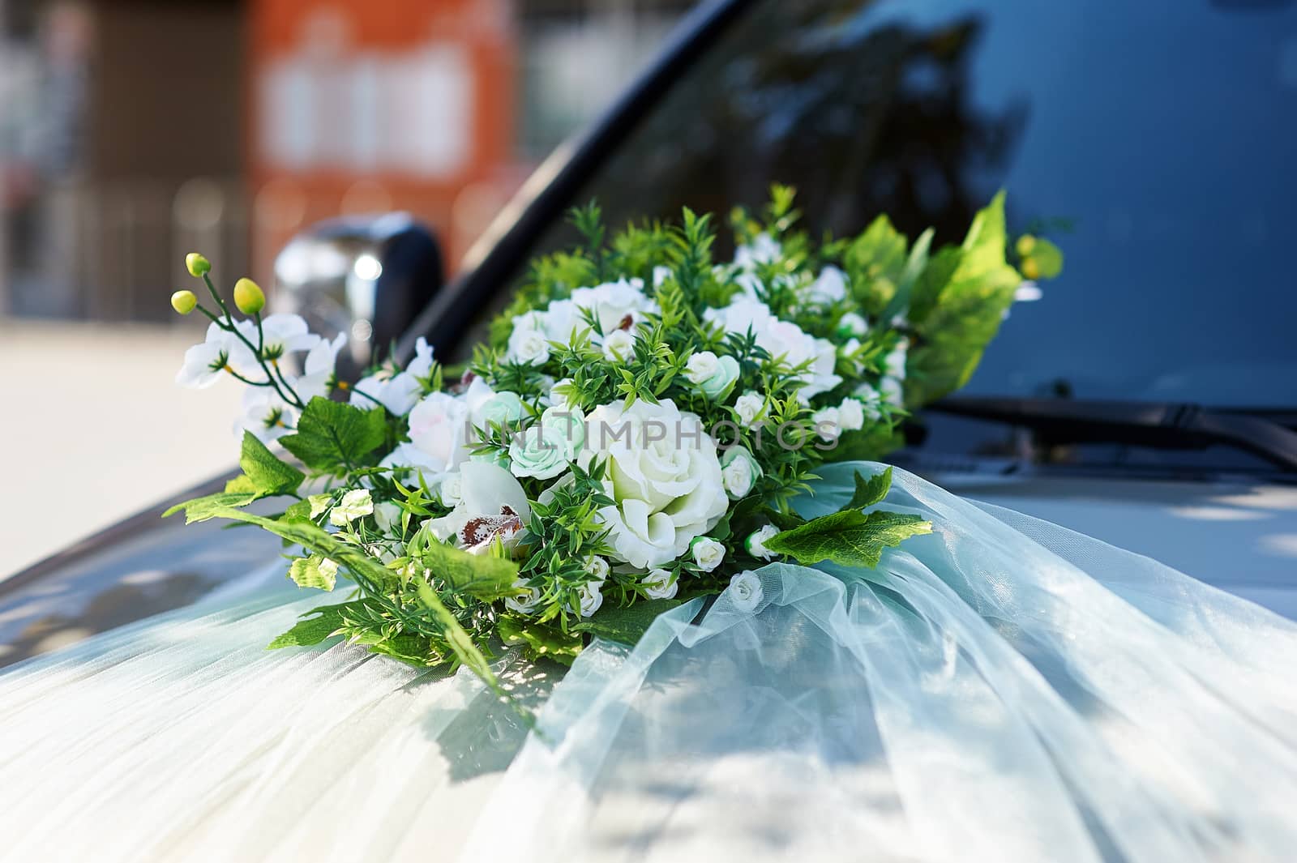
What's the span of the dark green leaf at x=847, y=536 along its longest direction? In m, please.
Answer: Roughly 0.091m.
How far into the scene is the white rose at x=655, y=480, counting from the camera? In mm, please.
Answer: Roughly 1050mm from the viewpoint.
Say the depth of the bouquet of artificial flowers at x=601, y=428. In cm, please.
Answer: Around 106.0cm.
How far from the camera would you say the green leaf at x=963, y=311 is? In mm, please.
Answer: Close to 1312mm.
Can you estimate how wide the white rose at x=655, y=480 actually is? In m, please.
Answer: That'd be about 0.087m.
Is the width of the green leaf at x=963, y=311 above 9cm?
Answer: no
